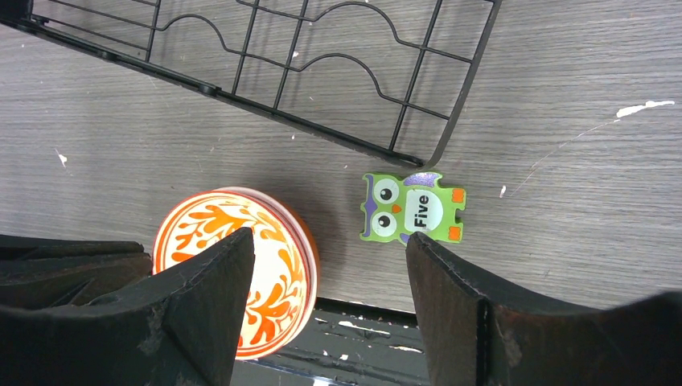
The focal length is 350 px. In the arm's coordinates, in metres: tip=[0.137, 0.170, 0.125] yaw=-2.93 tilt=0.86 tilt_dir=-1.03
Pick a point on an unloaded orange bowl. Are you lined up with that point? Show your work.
Unloaded orange bowl: pixel (226, 209)
Where the gripper would land if it went straight down: (381, 213)
Gap right in the picture ≈ -0.101 m
Gap up in the picture ≈ 0.003 m
Picture right, in the arm's axes = (cos(yaw), sin(yaw)) = (cos(-2.93), sin(-2.93)) = (-0.978, -0.210)
Picture up, in the arm's axes = (-sin(yaw), cos(yaw)) = (0.210, -0.978)
Move = gap right × picture right + gap up × picture up = -0.101 × (-0.978, -0.210) + 0.003 × (0.210, -0.978) = (0.099, 0.018) m
Goal = tip + move = (0.137, 0.170) + (0.099, 0.018) = (0.236, 0.188) m
Length of the move = √(0.099² + 0.018²) = 0.101 m
Lined up (within 0.02 m)? 0.101 ≥ 0.02, so no
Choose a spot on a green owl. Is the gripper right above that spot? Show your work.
Green owl: pixel (408, 205)
Where the gripper would land if it went straight down: (381, 213)
Gap right in the picture ≈ 0.018 m
Gap up in the picture ≈ 0.006 m
Picture right, in the arm's axes = (cos(yaw), sin(yaw)) = (cos(-2.93), sin(-2.93)) = (-0.978, -0.210)
Picture up, in the arm's axes = (-sin(yaw), cos(yaw)) = (0.210, -0.978)
Move = gap right × picture right + gap up × picture up = 0.018 × (-0.978, -0.210) + 0.006 × (0.210, -0.978) = (-0.016, -0.010) m
Goal = tip + move = (0.137, 0.170) + (-0.016, -0.010) = (0.121, 0.160) m
Length of the move = √((-0.016)² + (-0.010)²) = 0.019 m
Lined up (within 0.02 m)? 0.019 < 0.02, so yes
